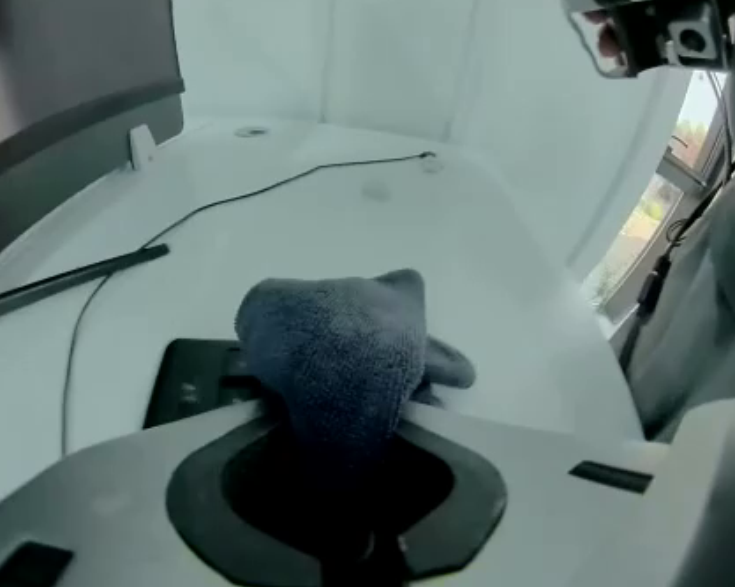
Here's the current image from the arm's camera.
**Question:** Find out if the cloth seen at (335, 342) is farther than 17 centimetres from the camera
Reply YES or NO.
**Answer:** NO

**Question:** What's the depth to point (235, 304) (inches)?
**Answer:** 6.5

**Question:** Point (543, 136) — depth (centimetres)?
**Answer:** 49.4

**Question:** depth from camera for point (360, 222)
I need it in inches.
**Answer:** 10.0

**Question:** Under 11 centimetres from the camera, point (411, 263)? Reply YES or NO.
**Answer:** NO

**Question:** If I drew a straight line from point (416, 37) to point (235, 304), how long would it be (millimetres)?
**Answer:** 577

